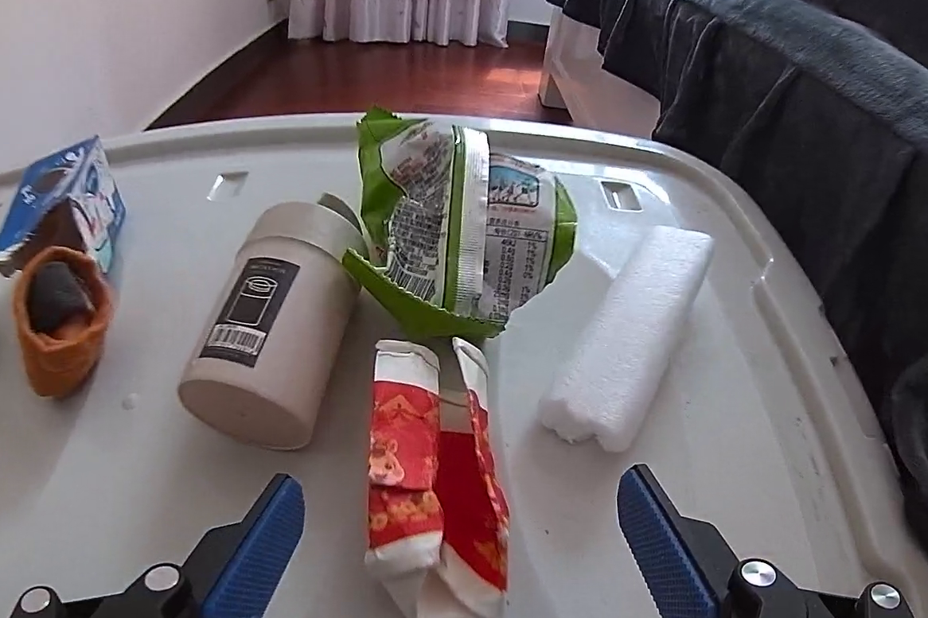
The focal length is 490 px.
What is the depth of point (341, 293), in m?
0.159
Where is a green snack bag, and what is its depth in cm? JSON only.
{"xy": [470, 229], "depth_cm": 16.3}
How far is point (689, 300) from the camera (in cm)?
18.2
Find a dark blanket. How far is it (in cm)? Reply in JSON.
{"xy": [793, 110], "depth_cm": 23.2}
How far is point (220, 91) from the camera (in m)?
1.154
